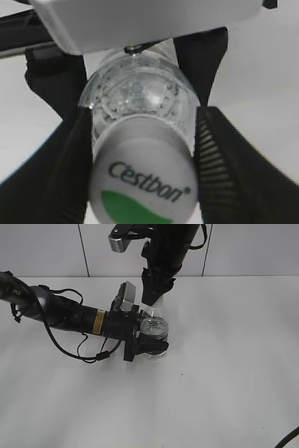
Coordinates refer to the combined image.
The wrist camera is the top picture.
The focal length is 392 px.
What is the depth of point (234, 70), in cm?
28.0
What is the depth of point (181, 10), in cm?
11.4
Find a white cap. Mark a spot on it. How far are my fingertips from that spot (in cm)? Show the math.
Where the fingertips would meet: pixel (145, 137), depth ≈ 12.1 cm
White cap: pixel (141, 194), depth ≈ 10.7 cm
Forward = object depth - fingertip depth = 10.7 - 12.1 = -1.4 cm
Right of the fingertips ≈ -0.1 cm
Down from the fingertips ≈ 1.2 cm
Straight-line distance = √(forward² + right² + down²) = √((-1.4)² + (-0.1)² + 1.2²) = 1.8 cm
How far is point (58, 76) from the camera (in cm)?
19.0
